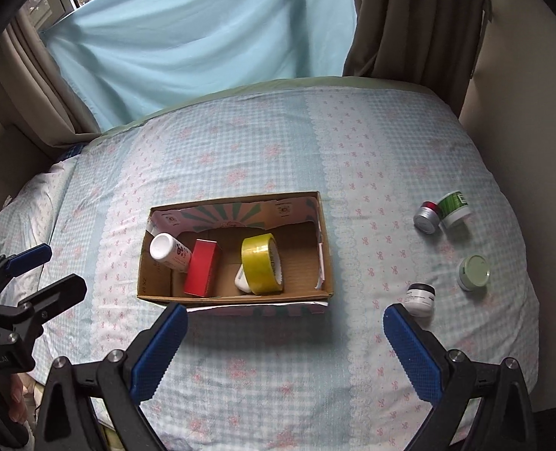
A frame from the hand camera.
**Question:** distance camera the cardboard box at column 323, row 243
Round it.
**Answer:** approximately 0.33 m

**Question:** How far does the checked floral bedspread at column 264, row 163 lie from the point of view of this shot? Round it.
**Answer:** approximately 0.53 m

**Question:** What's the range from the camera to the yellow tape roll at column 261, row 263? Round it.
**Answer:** approximately 0.33 m

